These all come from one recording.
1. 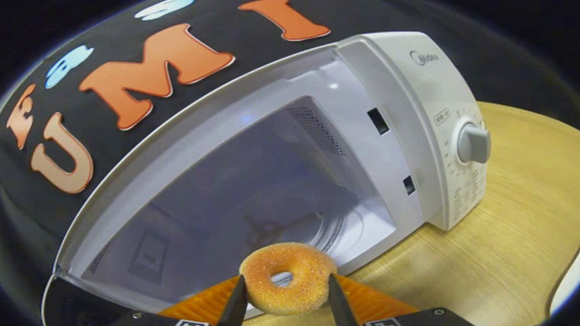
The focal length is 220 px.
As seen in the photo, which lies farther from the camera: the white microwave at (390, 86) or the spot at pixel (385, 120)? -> the spot at pixel (385, 120)
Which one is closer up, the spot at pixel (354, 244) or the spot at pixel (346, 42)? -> the spot at pixel (346, 42)
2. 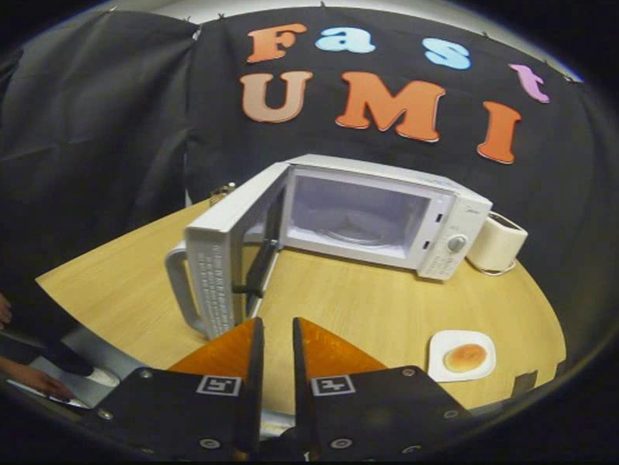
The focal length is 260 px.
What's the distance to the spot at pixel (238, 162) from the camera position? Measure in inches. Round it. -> 41 inches
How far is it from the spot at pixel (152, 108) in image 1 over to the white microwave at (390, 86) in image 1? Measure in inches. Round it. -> 22 inches
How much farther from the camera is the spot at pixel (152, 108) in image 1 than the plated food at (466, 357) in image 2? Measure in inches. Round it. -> 8 inches
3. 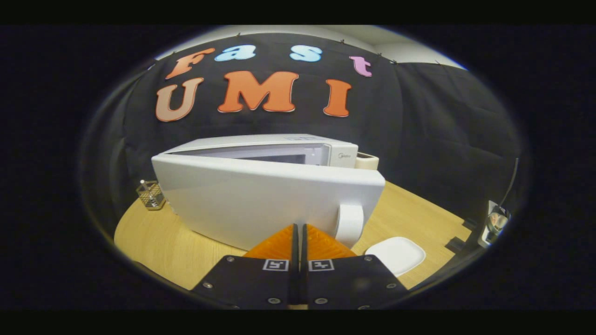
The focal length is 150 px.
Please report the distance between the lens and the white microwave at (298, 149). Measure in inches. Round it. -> 12 inches
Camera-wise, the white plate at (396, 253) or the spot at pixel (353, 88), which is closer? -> the white plate at (396, 253)
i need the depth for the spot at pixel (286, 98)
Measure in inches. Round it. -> 26 inches
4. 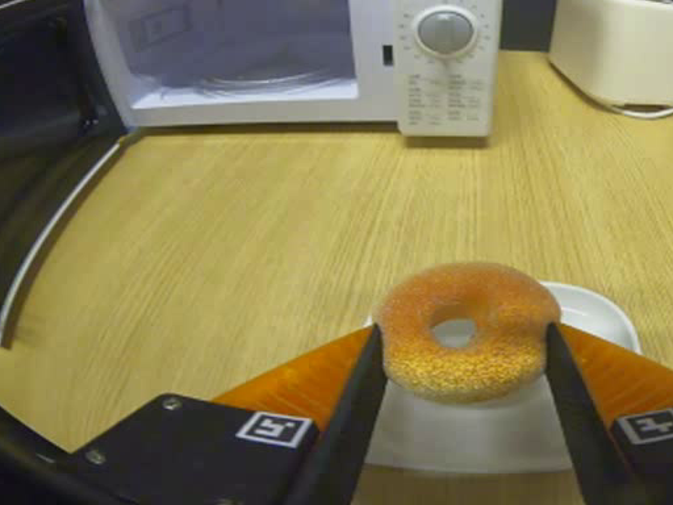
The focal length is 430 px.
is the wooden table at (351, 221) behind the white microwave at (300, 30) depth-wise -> no
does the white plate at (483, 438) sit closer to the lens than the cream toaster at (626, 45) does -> yes
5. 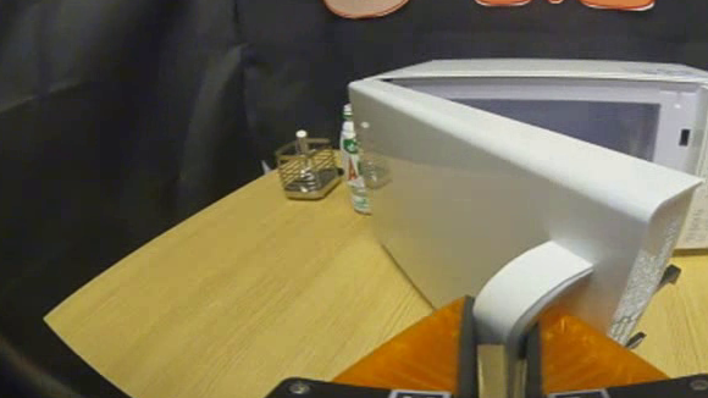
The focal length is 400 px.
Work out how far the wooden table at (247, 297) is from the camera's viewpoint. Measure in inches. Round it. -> 17 inches
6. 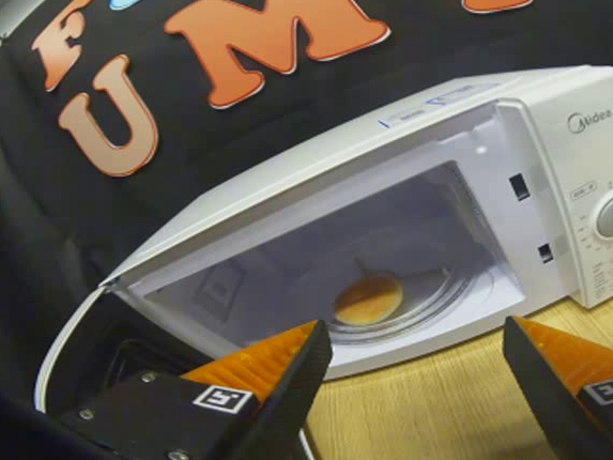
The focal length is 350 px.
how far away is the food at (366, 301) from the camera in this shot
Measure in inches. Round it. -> 14 inches
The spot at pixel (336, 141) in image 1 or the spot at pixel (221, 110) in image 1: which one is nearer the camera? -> the spot at pixel (221, 110) in image 1
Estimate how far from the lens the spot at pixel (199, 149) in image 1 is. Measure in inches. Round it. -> 4 inches
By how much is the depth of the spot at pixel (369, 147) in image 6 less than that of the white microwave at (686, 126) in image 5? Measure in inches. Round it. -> 3 inches
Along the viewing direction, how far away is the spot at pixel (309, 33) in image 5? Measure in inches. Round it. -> 38 inches
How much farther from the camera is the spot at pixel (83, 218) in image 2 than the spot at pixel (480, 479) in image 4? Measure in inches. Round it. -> 23 inches
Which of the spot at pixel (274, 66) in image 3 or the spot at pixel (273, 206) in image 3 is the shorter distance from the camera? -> the spot at pixel (273, 206) in image 3
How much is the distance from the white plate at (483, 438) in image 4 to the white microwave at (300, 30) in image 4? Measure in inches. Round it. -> 16 inches
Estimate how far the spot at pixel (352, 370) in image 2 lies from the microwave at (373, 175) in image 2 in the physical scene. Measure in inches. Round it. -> 16 inches
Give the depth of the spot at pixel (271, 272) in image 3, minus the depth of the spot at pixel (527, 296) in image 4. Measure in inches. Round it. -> -3 inches
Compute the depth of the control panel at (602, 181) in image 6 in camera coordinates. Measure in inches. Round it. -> 6 inches
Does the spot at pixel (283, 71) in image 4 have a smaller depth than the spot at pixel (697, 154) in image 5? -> no
